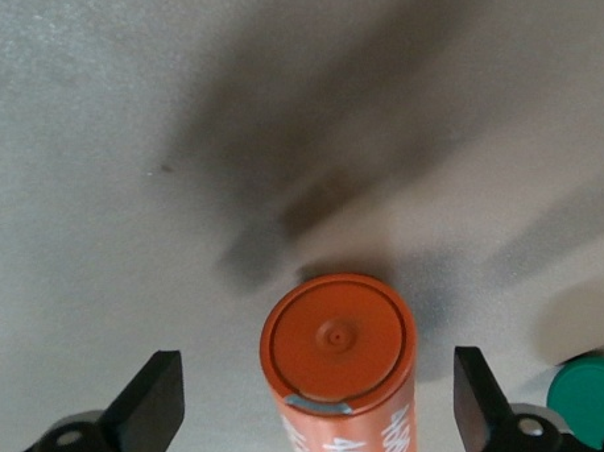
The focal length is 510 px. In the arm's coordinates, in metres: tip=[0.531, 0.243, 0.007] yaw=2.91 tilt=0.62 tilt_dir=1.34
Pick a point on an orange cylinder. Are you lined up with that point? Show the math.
Orange cylinder: at (338, 357)
Going straight down, the gripper lands at: (320, 364)
Error right in the picture ≈ 0.006 m
Error up in the picture ≈ 0.022 m
Picture right, in the arm's axes = (cos(yaw), sin(yaw)) = (cos(2.91), sin(2.91)) = (-0.973, 0.230)
Picture up, in the arm's axes = (-sin(yaw), cos(yaw)) = (-0.230, -0.973)
Move = error right · picture right + error up · picture up = 0.006 · (-0.973, 0.230) + 0.022 · (-0.230, -0.973) = (-0.011, -0.020) m
Target = tip + move = (0.531, 0.243) + (-0.011, -0.020) = (0.520, 0.223) m
Distance to move = √((-0.011)² + (-0.020)²) = 0.023 m
Lined up (within 0.02 m)? 0.023 ≥ 0.02, so no
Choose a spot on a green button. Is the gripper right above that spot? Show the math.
Green button: at (600, 411)
Going straight down, the gripper lands at: (320, 364)
Error right in the picture ≈ 0.099 m
Error up in the picture ≈ -0.033 m
Picture right, in the arm's axes = (cos(yaw), sin(yaw)) = (cos(2.91), sin(2.91)) = (-0.973, 0.230)
Picture up, in the arm's axes = (-sin(yaw), cos(yaw)) = (-0.230, -0.973)
Move = error right · picture right + error up · picture up = 0.099 · (-0.973, 0.230) + (-0.033) · (-0.230, -0.973) = (-0.089, 0.055) m
Target = tip + move = (0.531, 0.243) + (-0.089, 0.055) = (0.442, 0.298) m
Distance to move = √((-0.089)² + 0.055²) = 0.105 m
Lined up (within 0.02 m)? 0.105 ≥ 0.02, so no
